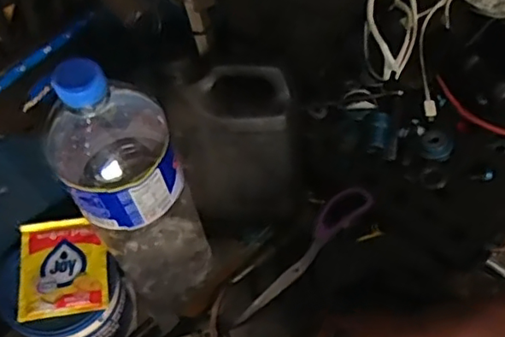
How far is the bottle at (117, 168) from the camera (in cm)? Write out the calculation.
Edge pixels: (55, 67), (203, 282)
Real size ≈ 22.5 cm
Apparent size = √((203 - 55)² + (282 - 67)²) = 261 px
Focal length ≈ 570 px
Depth = focal length × real size / apparent size = 570 × 22.5 / 261 = 49.1 cm
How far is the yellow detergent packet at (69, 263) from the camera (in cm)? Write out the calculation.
Edge pixels: (63, 219), (63, 316)
Real size ≈ 9.0 cm
Apparent size = 316 - 219 = 97 px
Depth = focal length × real size / apparent size = 570 × 9.0 / 97 = 52.9 cm
